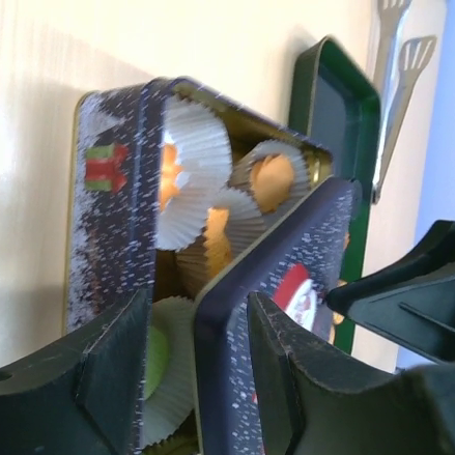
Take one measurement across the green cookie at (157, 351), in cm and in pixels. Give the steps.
Actual size ≈ 3.0 cm
Edge pixels: (155, 389), (159, 329)
Size in pixels = √((159 - 155)² + (389 - 329)²) = 60 px
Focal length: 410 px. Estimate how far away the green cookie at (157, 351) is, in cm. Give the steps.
Distance from the camera = focal length · actual size / size in pixels = 410 · 3.0 / 60 = 20.5 cm
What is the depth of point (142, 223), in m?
0.134
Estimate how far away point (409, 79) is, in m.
0.531
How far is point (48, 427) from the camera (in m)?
0.063
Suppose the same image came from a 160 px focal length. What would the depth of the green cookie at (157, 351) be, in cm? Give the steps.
Distance from the camera = focal length · actual size / size in pixels = 160 · 3.0 / 60 = 8.0 cm
